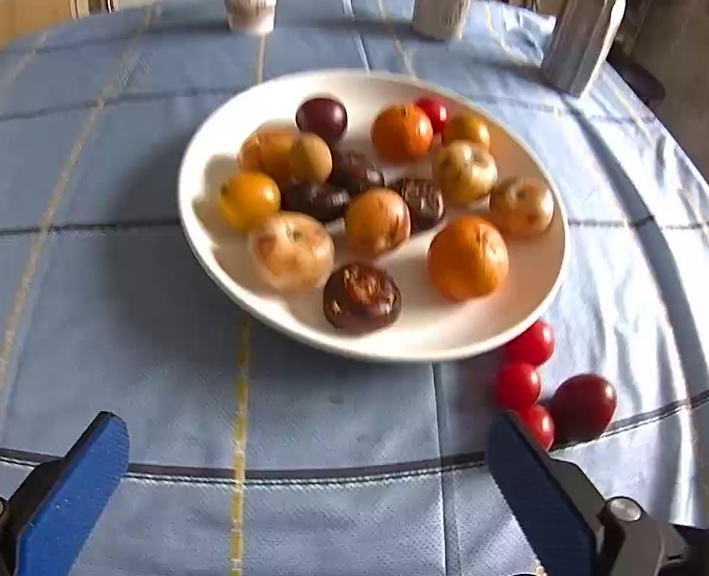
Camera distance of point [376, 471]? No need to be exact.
That's 21 centimeters.
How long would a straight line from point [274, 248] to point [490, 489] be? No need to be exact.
Straight line: 17 centimeters.
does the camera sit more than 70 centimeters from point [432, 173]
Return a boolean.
false
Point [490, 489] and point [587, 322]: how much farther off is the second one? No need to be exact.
Depth difference is 7 centimeters.
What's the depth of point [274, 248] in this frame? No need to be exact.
Point [274, 248] sits about 22 centimeters away.
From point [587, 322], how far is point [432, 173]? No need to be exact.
Just about 15 centimeters.
